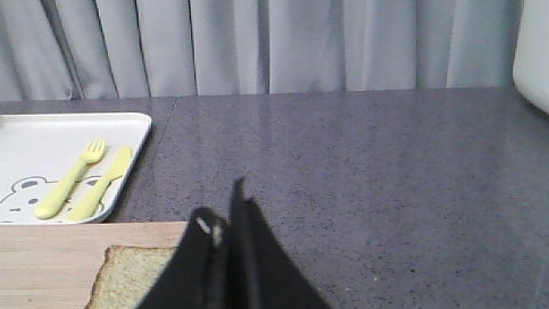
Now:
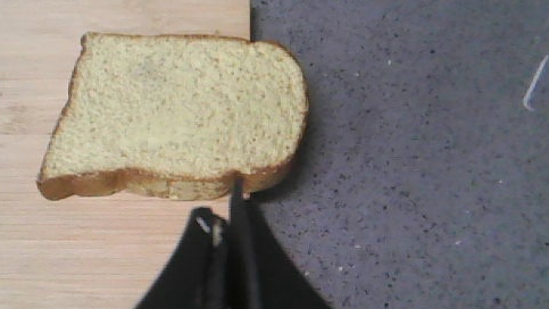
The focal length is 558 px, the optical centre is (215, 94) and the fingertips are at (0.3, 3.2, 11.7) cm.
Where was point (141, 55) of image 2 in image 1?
[156, 263]
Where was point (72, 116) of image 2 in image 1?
out of view
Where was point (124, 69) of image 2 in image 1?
[141, 274]
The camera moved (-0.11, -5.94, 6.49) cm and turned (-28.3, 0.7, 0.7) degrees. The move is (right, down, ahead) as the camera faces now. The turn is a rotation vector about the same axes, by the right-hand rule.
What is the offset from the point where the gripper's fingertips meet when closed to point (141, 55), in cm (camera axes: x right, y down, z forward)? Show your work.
Match in image 1: (156, 263)
Lens distortion: small
Corrected for the turn = (156, 263) rotated by (28.3, -0.7, -0.7) degrees = (151, -18)
Shift in y = -18 - 55 = -73 px
Pixels from centre = -18 - 94 = -112 px
Depth = (focal length × move down - pixels from centre × move ahead) / shift = (558 × (-5.94) - (-112) × 6.49) / (-73) = (-3314.52 - (-726.88)) / (-73) = -2587.64 / (-73) = 35.4 cm
Right of the camera = (x - centre x) × depth / focal length = (141 - 215) × 35.4 / 558 = -4.7 cm
Down from the camera = (y - centre y) × depth / focal length = (55 - 94) × 35.4 / 558 = -2.5 cm
Offset = (right, down, depth) - fingertips = (-4.7, -2.5, 35.4) - (0.3, 3.2, 11.7) = (-5.0, -5.7, 23.7) cm
Between the fingers? no
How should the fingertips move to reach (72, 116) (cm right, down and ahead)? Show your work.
Match in image 1: out of view, so can't triangulate
Depth by eye ≈ 32.2 cm
Right of the camera = (x - centre x) × depth / focal length = (72 - 215) × 32.2 / 558 = -8.3 cm
Down from the camera = (y - centre y) × depth / focal length = (116 - 94) × 32.2 / 558 = 1.3 cm
Offset = (right, down, depth) - fingertips = (-8.3, 1.3, 32.2) - (0.3, 3.2, 11.7) = (-8.6, -1.9, 20.5) cm
Between the fingers? no
